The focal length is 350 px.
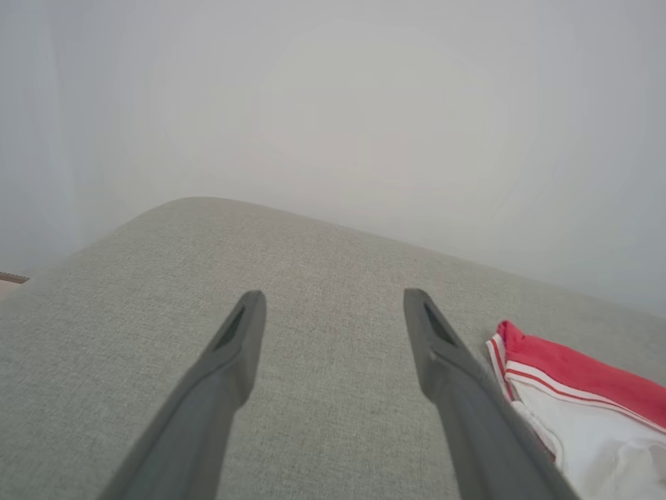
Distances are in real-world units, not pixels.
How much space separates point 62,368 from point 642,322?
52.1cm

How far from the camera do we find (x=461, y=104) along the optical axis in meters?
0.550

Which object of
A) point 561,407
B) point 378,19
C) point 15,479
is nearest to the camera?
point 15,479

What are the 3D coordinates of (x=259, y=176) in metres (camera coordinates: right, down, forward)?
(-0.138, -0.139, 0.663)

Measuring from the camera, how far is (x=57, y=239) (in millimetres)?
779

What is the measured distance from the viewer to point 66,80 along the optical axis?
0.628 m

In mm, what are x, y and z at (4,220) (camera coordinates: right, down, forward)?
(-620, -56, 652)

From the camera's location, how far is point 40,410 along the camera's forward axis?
203 mm

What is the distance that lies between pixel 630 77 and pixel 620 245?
0.294 m

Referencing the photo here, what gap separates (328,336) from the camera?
0.283 metres

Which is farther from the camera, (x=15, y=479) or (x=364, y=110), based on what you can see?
(x=364, y=110)

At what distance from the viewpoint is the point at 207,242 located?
0.379m

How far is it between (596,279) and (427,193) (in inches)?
14.84

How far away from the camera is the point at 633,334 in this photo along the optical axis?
0.337 meters

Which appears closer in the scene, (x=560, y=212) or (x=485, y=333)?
(x=485, y=333)

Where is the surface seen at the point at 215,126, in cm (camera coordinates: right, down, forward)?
(-21.1, -22.1, 63.0)

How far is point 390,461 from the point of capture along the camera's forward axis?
212 millimetres

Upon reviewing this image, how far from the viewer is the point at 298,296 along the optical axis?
0.317 metres

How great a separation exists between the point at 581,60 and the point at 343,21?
354 mm

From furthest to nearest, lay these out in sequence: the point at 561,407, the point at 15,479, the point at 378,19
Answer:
1. the point at 378,19
2. the point at 561,407
3. the point at 15,479

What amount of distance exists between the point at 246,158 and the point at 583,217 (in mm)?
617

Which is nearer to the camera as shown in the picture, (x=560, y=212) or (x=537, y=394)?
(x=537, y=394)

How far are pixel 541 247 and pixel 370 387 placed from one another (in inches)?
21.67
